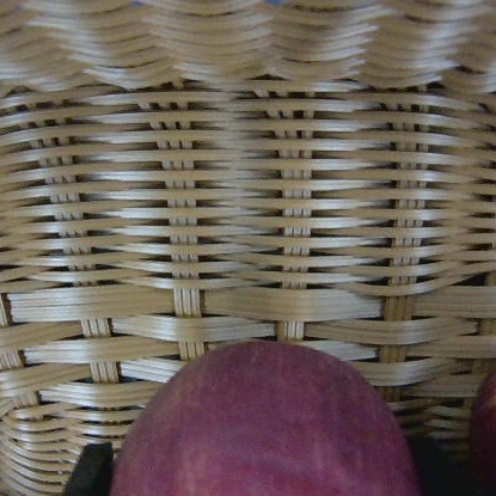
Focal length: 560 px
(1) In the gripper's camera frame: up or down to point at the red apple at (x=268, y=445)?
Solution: up
